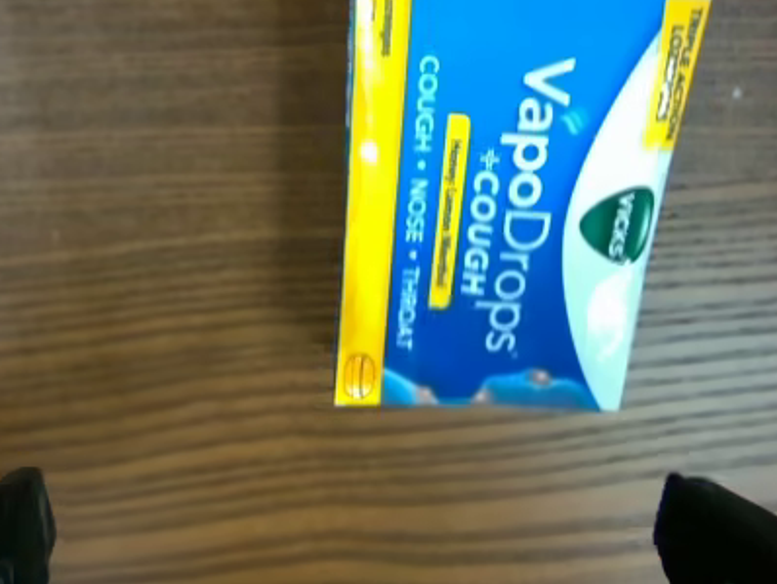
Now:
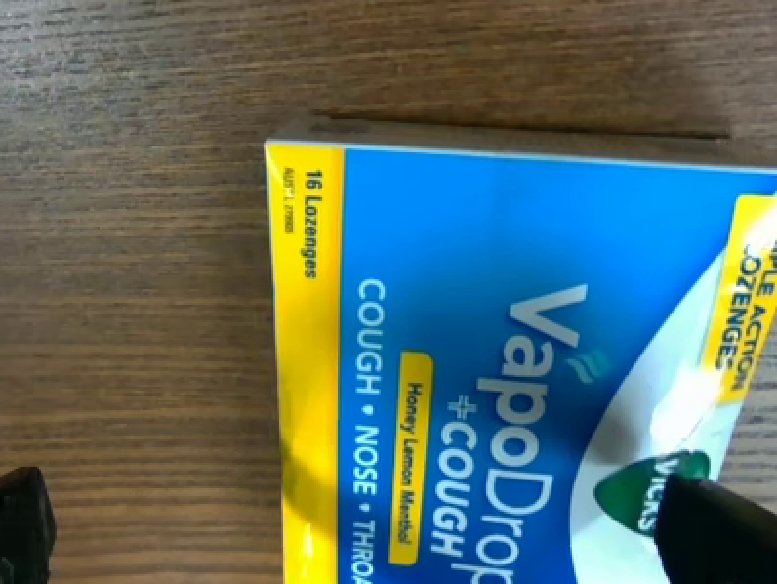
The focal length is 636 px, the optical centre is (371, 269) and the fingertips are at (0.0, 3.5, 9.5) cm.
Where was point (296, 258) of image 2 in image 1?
[376, 39]
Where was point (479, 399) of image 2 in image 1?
[501, 151]
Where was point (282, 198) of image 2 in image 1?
out of view
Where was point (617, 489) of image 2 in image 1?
[595, 221]
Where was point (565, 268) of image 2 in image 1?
[559, 47]
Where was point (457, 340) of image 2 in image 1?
[488, 104]
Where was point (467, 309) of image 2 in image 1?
[495, 79]
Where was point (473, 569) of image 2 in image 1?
[491, 305]
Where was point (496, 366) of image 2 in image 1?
[514, 123]
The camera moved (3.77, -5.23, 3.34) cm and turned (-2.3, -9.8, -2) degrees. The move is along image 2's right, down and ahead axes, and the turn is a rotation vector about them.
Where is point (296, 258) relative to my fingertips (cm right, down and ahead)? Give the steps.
Match in image 1: (376, 39)
Lens distortion: small
Without the rotation = (376, 39) rotated by (2.3, 9.8, 2) degrees = (496, 8)
Shift in y = 8 - 258 = -250 px
Pixels from centre = 8 - 269 = -261 px
Depth = (focal length · move down - pixels from centre · move ahead) / shift = (636 · (-5.23) - (-261) · 3.34) / (-250) = (-3326.28 - (-871.74)) / (-250) = -2454.54 / (-250) = 9.8 cm
Right of the camera = (x - centre x) · depth / focal length = (296 - 371) · 9.8 / 636 = -1.2 cm
Down from the camera = (y - centre y) · depth / focal length = (258 - 269) · 9.8 / 636 = -0.2 cm
From the fingertips = (right, down, depth) - fingertips = (-1.2, -0.2, 9.8) - (0.0, 3.5, 9.5) = (-1.2, -3.7, 0.3) cm
Between the fingers? no
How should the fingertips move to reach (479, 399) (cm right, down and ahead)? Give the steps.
Match in image 1: (501, 151)
Lens distortion: small
Without the rotation = (501, 151) rotated by (2.3, 9.8, 2) degrees = (626, 124)
Shift in y = 124 - 399 = -275 px
Pixels from centre = 124 - 269 = -145 px
Depth = (focal length · move down - pixels from centre · move ahead) / shift = (636 · (-5.23) - (-145) · 3.34) / (-275) = (-3326.28 - (-484.3)) / (-275) = -2841.98 / (-275) = 10.3 cm
Right of the camera = (x - centre x) · depth / focal length = (479 - 371) · 10.3 / 636 = 1.7 cm
Down from the camera = (y - centre y) · depth / focal length = (399 - 269) · 10.3 / 636 = 2.1 cm
From the fingertips = (right, down, depth) - fingertips = (1.7, 2.1, 10.3) - (0.0, 3.5, 9.5) = (1.7, -1.4, 0.8) cm
Between the fingers? maybe
